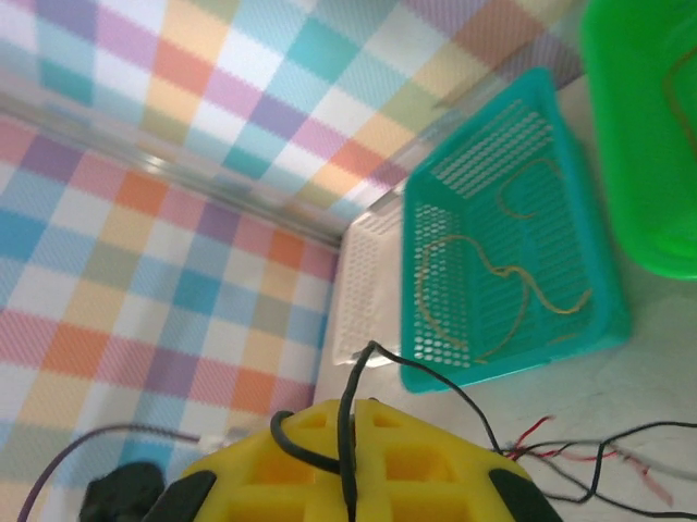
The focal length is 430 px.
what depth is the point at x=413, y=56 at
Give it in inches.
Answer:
It's 24.3 inches away.
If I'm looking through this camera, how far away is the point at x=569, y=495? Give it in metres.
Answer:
Maybe 0.407 metres.
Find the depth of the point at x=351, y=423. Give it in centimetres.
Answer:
The camera is 7.9 centimetres from the point at x=351, y=423.
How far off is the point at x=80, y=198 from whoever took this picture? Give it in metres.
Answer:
0.858 metres.
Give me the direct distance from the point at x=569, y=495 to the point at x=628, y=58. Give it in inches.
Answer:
About 17.8 inches, straight-line.
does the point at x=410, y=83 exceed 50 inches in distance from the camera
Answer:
No.
